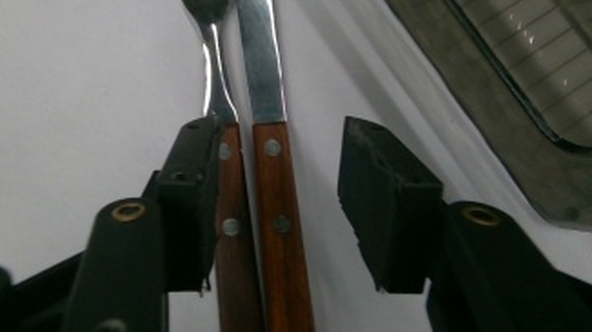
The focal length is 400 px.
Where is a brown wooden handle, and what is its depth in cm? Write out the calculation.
Location: (287, 294)
Opposite edges: (261, 231), (301, 227)
Span in the image = √((301 - 261)² + (231 - 227)²) = 40 px
Real span ≈ 1.4 cm
Depth = focal length · real span / span in the image = 400 · 1.4 / 40 = 14.0 cm
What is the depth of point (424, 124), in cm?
15.3
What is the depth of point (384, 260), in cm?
7.6
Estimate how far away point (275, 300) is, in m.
0.134
